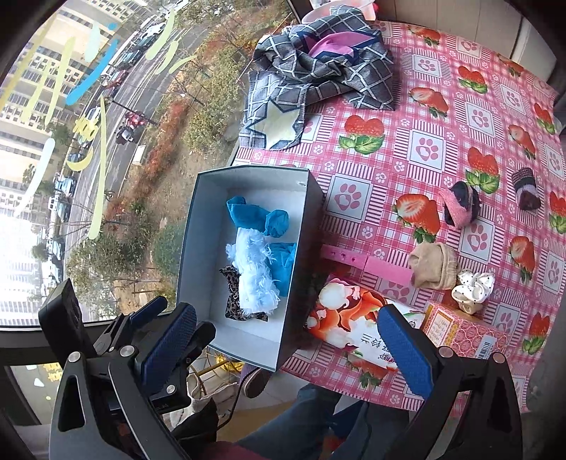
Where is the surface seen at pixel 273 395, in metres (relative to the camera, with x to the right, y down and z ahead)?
(-0.062, 0.780, 0.913)

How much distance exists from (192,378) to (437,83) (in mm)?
1011

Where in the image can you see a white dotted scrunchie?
[472, 287]

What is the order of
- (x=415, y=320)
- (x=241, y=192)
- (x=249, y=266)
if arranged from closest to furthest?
(x=415, y=320) → (x=249, y=266) → (x=241, y=192)

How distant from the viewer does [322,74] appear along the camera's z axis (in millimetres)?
319

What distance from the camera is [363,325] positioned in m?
0.260

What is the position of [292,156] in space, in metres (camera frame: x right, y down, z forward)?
(0.013, -0.162, 0.393)

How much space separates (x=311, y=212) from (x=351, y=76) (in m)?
0.285

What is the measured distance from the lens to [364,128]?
1.126ft

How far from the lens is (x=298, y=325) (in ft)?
1.056

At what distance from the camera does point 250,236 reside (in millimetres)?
332

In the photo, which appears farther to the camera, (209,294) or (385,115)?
(209,294)

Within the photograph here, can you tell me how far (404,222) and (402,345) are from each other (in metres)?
0.279

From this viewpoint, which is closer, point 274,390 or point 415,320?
point 415,320

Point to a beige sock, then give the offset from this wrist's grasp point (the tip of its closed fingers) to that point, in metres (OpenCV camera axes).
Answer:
(433, 265), offset (0.210, -0.003, 0.129)

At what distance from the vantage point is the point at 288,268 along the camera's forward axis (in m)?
0.321

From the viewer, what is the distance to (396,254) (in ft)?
1.021

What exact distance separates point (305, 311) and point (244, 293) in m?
0.105

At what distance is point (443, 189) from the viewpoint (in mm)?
287
